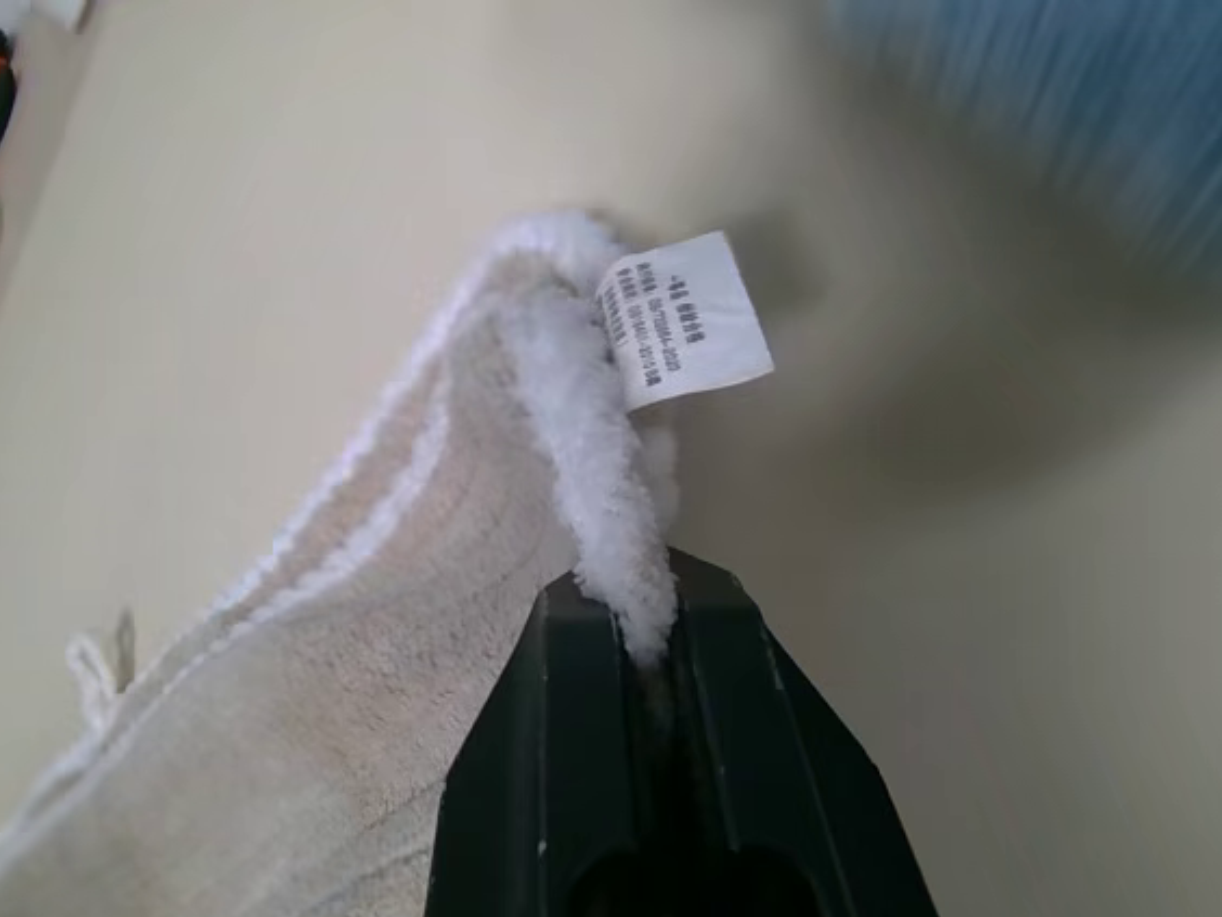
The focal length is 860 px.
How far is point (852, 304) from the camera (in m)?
0.104
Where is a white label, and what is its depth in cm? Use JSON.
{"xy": [685, 319], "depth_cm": 9.2}
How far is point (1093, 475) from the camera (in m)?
0.088
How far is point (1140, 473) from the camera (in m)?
0.085
